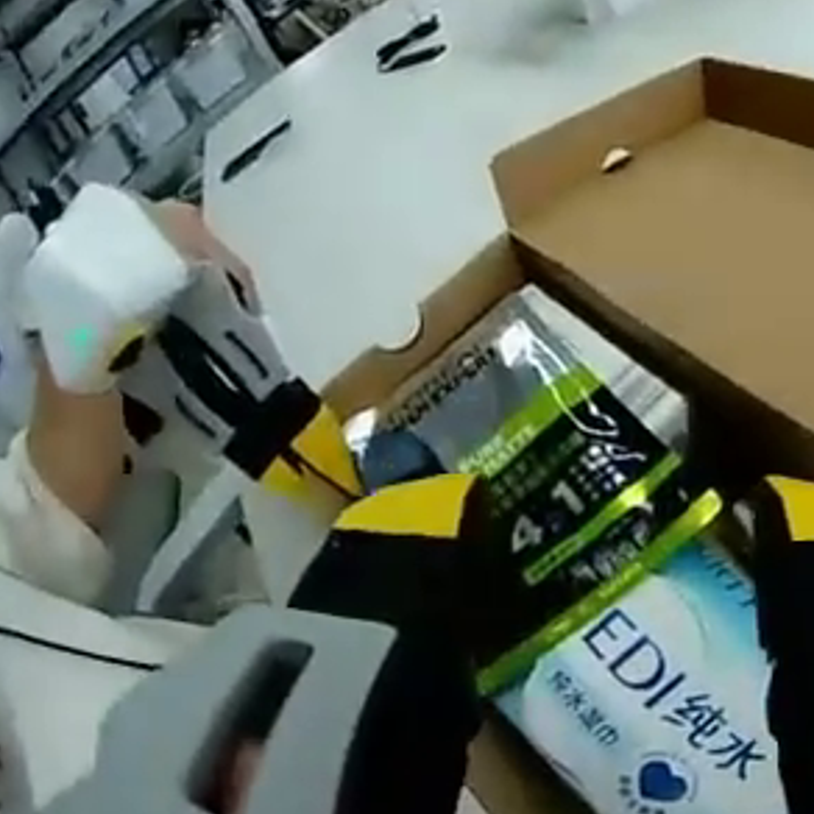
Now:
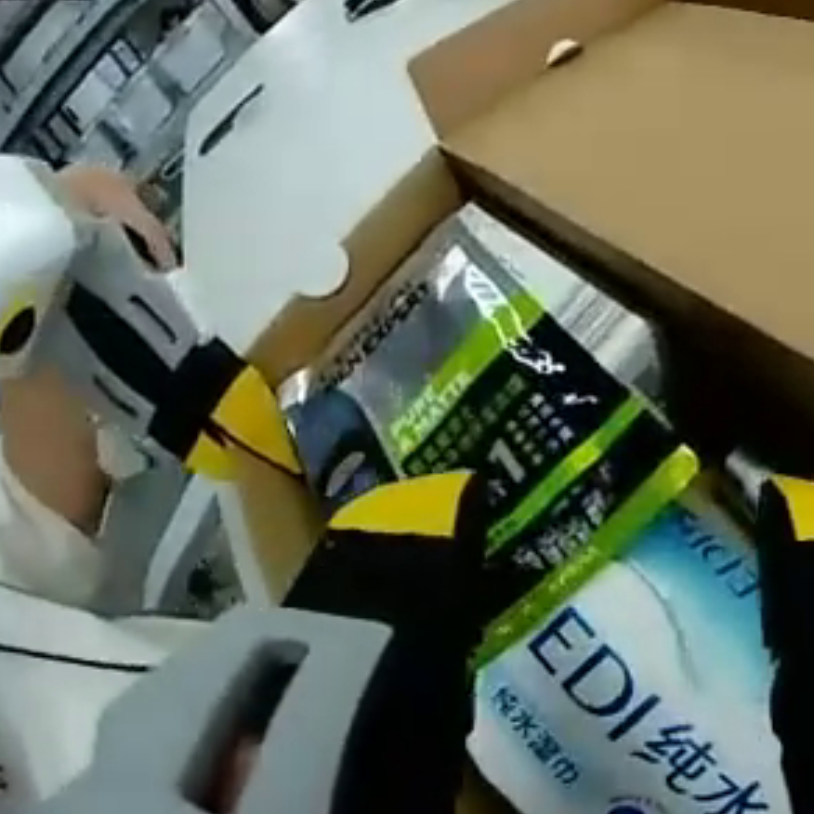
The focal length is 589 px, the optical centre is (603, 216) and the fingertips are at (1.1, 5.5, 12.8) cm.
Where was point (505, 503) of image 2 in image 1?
[567, 529]
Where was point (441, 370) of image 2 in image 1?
[509, 423]
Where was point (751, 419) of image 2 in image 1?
[762, 470]
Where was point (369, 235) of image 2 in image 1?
[442, 302]
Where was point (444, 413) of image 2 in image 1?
[511, 458]
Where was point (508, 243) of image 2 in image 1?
[566, 322]
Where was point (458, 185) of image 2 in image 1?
[522, 267]
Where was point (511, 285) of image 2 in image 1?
[570, 359]
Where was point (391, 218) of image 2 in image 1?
[463, 290]
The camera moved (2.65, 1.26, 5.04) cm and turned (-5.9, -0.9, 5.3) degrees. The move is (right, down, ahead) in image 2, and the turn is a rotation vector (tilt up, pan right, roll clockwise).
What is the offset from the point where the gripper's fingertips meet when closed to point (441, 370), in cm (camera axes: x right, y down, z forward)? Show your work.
In image 1: (509, 423)
Lens distortion: small
With the camera's turn undone = (509, 423) rotated by (5.9, 0.9, -5.3) degrees = (537, 364)
Disparity in x = 537 − 441 = 96 px
Pixels from centre = 537 − 603 = -66 px
Depth = (focal length × move right − pixels from centre × move ahead) / disparity = (589 × 2.65 − (-66) × 5.04) / 96 = (1560.85 − (-332.64)) / 96 = 1893.49 / 96 = 19.7 cm
Right of the camera ≈ -5.7 cm
Down from the camera ≈ 5.4 cm
From the fingertips = (right, down, depth) − fingertips = (-5.7, 5.4, 19.7) − (1.1, 5.5, 12.8) = (-6.8, -0.1, 6.9) cm
Between the fingers? no
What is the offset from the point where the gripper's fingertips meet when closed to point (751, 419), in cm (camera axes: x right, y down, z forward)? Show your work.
In image 1: (762, 470)
Lens distortion: too large to triangulate
Depth ≈ 17.7 cm
Right of the camera ≈ 4.8 cm
Down from the camera ≈ 6.5 cm
From the fingertips = (right, down, depth) − fingertips = (4.8, 6.5, 17.7) − (1.1, 5.5, 12.8) = (3.7, 1.0, 4.9) cm
Between the fingers? no
